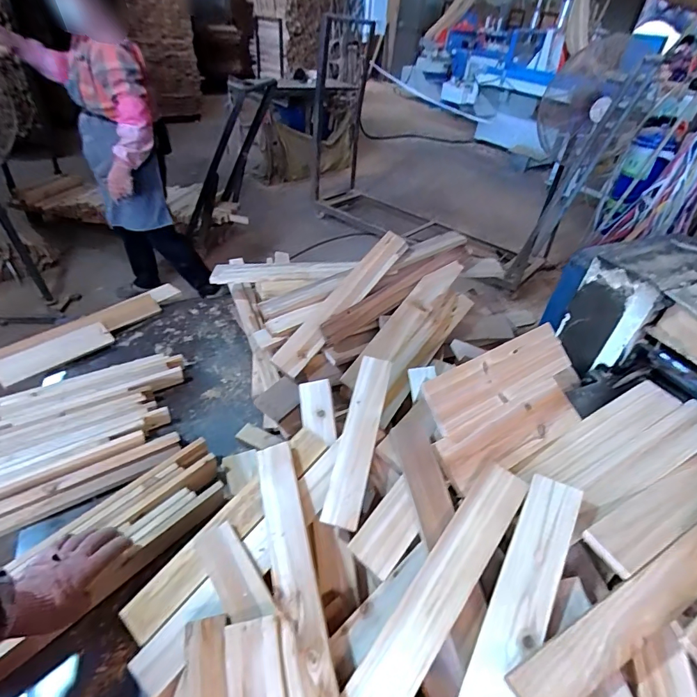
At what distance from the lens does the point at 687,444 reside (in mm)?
597

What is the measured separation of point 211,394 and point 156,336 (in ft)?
0.958

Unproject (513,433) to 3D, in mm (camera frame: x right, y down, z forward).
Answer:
(239, 122, 603)

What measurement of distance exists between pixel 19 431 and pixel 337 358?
0.633m

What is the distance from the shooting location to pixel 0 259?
224.2cm

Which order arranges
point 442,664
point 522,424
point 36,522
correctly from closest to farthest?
point 442,664, point 522,424, point 36,522

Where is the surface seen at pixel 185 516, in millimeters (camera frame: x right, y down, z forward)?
(-270, 278, 690)

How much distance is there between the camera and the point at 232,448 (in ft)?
2.839

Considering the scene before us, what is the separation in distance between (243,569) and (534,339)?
53.5 centimetres

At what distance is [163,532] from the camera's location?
66.8 cm

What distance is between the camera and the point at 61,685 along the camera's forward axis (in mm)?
563

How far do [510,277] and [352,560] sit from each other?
87.40 inches

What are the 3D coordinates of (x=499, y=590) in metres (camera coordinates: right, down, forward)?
(0.175, 0.281, 0.484)

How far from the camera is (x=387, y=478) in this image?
0.593 metres

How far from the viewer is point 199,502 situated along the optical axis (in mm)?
717

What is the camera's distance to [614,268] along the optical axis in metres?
0.701

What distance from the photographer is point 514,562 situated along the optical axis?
1.635 ft

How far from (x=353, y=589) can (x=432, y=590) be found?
0.109m

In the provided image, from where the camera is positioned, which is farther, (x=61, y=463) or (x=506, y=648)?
(x=61, y=463)

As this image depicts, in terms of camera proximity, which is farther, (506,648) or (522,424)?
(522,424)

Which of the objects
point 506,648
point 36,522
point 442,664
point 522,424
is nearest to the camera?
point 506,648

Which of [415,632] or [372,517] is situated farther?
[372,517]

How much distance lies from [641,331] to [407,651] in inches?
24.00
